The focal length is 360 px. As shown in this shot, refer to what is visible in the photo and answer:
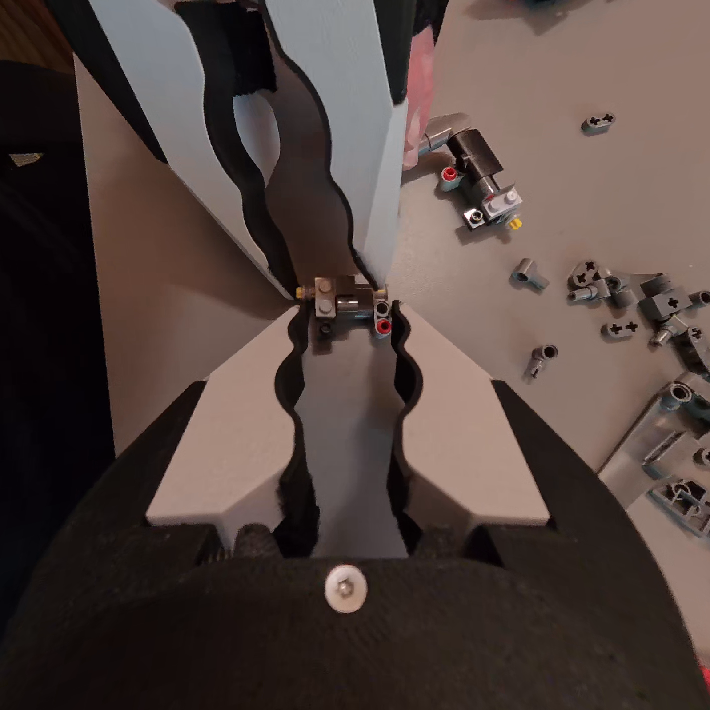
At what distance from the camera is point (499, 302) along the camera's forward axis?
16.3 centimetres

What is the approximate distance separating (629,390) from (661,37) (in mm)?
197

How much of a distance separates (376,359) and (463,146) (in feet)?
0.34

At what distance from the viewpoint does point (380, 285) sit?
138 mm

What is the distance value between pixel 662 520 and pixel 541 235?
13.2 cm

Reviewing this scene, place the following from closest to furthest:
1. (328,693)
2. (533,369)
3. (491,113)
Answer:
(328,693) < (533,369) < (491,113)

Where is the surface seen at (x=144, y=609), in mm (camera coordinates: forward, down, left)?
(48, 33, 28)

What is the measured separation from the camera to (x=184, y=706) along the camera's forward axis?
0.04m

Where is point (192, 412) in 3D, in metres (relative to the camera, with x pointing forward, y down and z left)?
(0.083, 0.013, 0.038)

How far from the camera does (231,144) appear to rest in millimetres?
113

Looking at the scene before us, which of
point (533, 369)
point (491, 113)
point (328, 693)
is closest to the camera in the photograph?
point (328, 693)

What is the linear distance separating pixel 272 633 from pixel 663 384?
0.619ft

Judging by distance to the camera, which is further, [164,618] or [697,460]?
[697,460]

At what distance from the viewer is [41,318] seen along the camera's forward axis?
0.600 feet

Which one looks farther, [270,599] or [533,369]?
[533,369]

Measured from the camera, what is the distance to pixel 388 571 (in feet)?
0.17

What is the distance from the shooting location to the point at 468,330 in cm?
16.0

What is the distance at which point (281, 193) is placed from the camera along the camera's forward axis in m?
0.16

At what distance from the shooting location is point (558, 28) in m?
0.19

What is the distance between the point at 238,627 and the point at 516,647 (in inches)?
1.37

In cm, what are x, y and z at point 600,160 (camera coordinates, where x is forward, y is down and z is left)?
(17.7, -9.8, -12.3)

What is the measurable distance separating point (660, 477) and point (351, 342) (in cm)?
13.7

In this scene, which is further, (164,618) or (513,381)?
(513,381)
